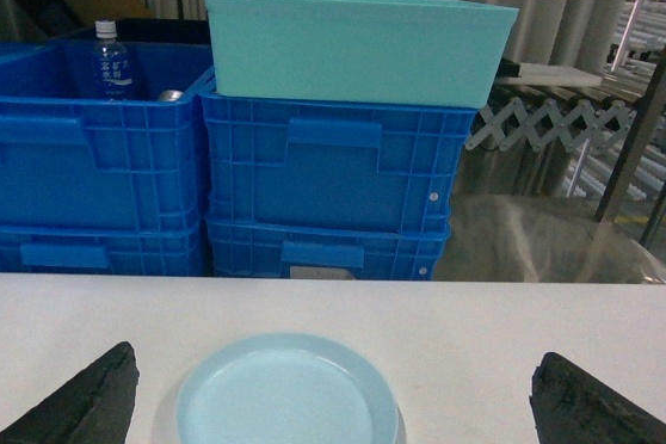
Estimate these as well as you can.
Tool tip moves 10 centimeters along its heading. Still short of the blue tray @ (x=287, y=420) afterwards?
Yes.

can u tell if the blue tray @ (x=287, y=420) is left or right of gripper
Left.

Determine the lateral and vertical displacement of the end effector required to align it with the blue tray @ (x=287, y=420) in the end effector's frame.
Left 1.5 centimeters; down 25.5 centimeters.

